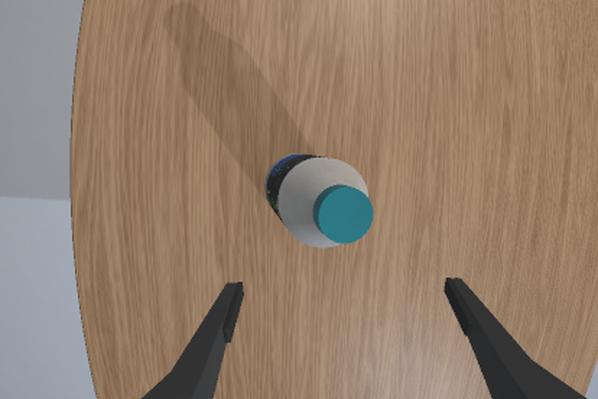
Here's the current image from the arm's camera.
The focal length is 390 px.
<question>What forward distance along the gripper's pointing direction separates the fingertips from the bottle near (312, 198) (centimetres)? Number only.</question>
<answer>7.0</answer>
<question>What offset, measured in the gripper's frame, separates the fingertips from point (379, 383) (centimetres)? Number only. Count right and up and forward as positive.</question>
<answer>(+5.3, -23.1, +15.1)</answer>
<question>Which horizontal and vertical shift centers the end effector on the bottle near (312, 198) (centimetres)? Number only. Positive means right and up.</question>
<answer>(-1.4, +1.2)</answer>
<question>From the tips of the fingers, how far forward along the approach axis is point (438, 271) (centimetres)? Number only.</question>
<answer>19.2</answer>
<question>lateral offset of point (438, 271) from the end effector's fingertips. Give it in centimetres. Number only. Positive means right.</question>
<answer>+10.9</answer>
